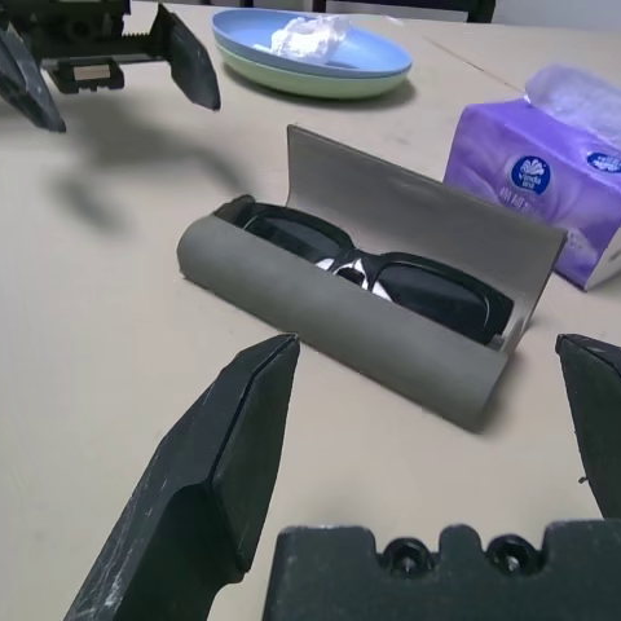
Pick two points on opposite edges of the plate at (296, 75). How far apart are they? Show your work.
Physical size ≈ 14.7 cm
Edges: (228, 65), (389, 89)
Apparent size = √((389 − 228)² + (89 − 65)²) = 163 px
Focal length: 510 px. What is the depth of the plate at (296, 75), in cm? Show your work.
Distance = focal length × physical size / apparent size = 510 × 14.7 / 163 = 46.0 cm
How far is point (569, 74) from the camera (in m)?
0.31
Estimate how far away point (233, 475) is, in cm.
8.4
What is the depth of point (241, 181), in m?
0.32
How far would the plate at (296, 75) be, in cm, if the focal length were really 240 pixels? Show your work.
Distance = focal length × physical size / apparent size = 240 × 14.7 / 163 = 21.6 cm
